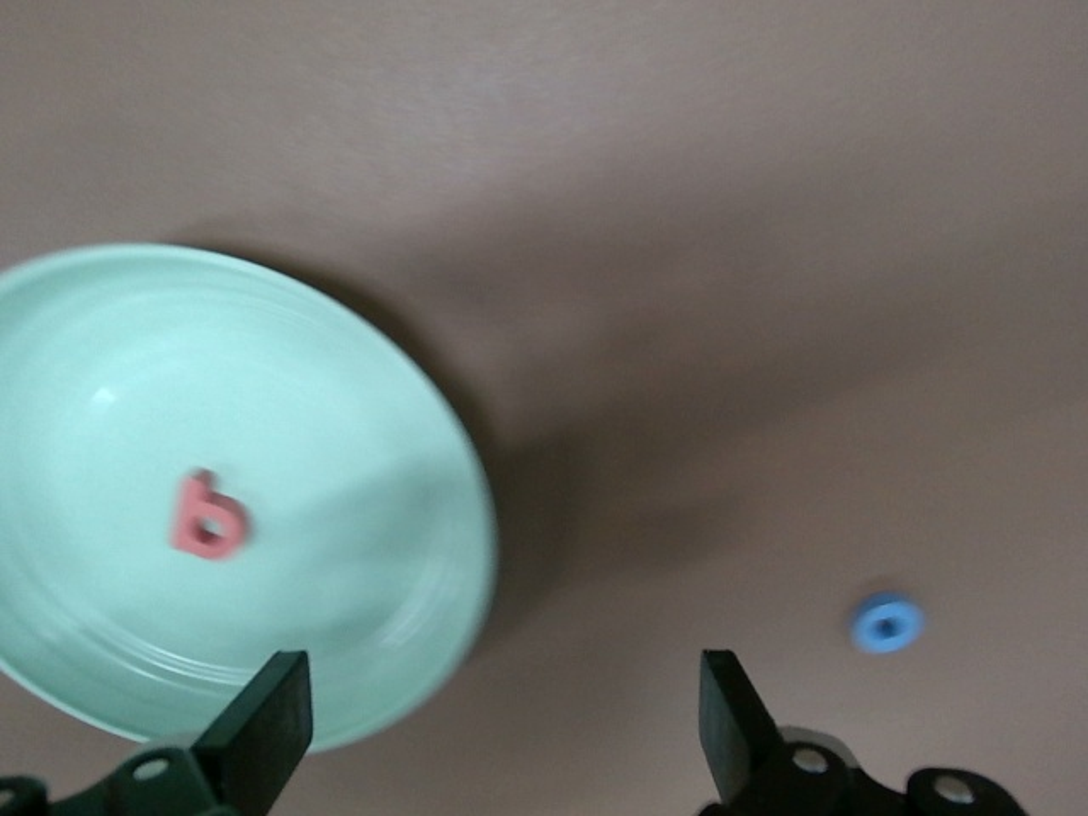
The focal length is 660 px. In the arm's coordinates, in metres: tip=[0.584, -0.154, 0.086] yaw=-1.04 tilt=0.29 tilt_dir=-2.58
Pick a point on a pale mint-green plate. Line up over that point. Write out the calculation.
Pale mint-green plate: at (160, 364)
Spot straight below the gripper: (518, 494)
Error right in the image ≈ -0.120 m
Error up in the image ≈ 0.055 m
Image right, in the arm's axes = (cos(yaw), sin(yaw)) = (cos(-1.04), sin(-1.04)) = (0.506, -0.862)
Image up, in the arm's axes = (-sin(yaw), cos(yaw)) = (0.862, 0.506)
Move = error right · image right + error up · image up = -0.120 · (0.506, -0.862) + 0.055 · (0.862, 0.506) = (-0.013, 0.131) m
New position = tip + move = (0.584, -0.154) + (-0.013, 0.131) = (0.571, -0.023) m
Length of the move = √((-0.013)² + 0.131²) = 0.132 m
Lined up already (within 0.02 m)? 0.132 ≥ 0.02, so no
